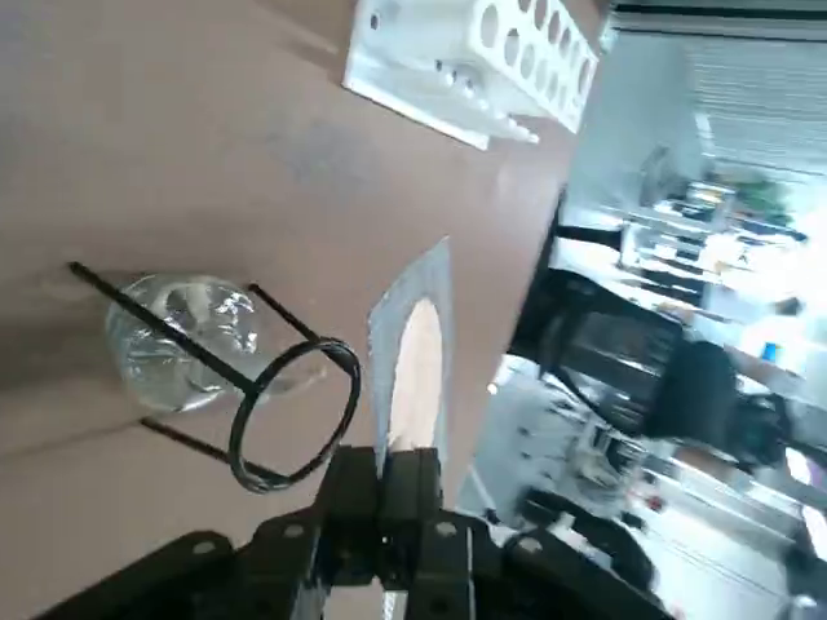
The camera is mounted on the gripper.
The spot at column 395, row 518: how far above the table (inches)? about 9.0 inches
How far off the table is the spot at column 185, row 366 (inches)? about 2.3 inches
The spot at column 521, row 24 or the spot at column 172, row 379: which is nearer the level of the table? the spot at column 172, row 379
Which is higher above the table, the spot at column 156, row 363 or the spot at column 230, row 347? the spot at column 230, row 347
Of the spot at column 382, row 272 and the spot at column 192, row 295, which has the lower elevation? the spot at column 382, row 272
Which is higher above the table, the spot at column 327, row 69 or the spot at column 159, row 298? the spot at column 159, row 298
